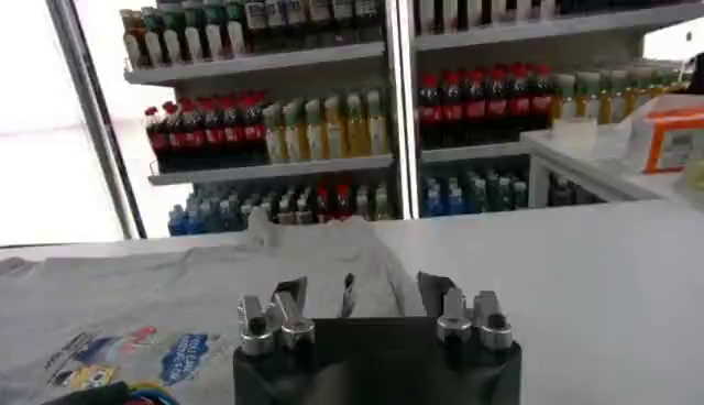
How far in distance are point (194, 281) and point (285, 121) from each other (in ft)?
3.063

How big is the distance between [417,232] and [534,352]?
0.230 metres

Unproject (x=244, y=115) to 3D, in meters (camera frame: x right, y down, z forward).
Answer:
(-0.386, -0.327, 1.261)

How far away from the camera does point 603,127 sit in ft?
3.252

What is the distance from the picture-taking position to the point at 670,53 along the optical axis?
1291 mm

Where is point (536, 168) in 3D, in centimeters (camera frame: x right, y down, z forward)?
(51.8, -11.6, 104.2)

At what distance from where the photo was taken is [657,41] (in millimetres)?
1361

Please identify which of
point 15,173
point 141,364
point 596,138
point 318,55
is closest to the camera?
point 141,364

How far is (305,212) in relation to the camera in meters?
1.318

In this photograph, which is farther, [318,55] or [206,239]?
[318,55]

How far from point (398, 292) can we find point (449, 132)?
988 mm

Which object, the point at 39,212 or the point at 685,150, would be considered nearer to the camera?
the point at 685,150

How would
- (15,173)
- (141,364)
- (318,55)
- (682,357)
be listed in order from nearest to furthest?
1. (682,357)
2. (141,364)
3. (318,55)
4. (15,173)

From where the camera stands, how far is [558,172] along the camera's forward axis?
90.4 centimetres

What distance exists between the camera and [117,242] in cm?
55.4

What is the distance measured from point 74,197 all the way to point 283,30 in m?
1.778

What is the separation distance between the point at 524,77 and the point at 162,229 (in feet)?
6.596

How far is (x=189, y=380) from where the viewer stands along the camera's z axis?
0.896 ft

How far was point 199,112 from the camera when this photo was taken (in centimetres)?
128.7

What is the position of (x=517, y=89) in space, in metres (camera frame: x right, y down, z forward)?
(0.521, -0.385, 1.168)

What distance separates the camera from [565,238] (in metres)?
0.425

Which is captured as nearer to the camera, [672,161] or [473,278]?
[473,278]

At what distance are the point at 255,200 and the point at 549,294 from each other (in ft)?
4.020
